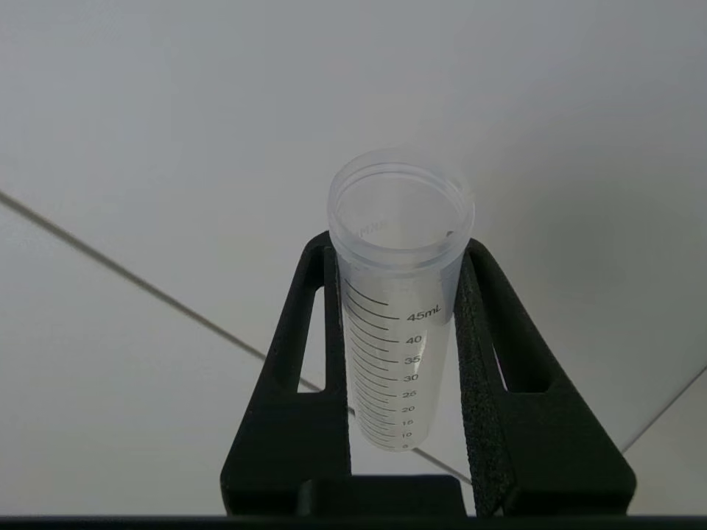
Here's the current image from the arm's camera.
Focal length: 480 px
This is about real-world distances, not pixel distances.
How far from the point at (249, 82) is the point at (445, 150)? 4.5 inches.
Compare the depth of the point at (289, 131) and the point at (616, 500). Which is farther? The point at (289, 131).
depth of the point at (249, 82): 9.7 inches.
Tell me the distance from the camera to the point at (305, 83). 9.9 inches.
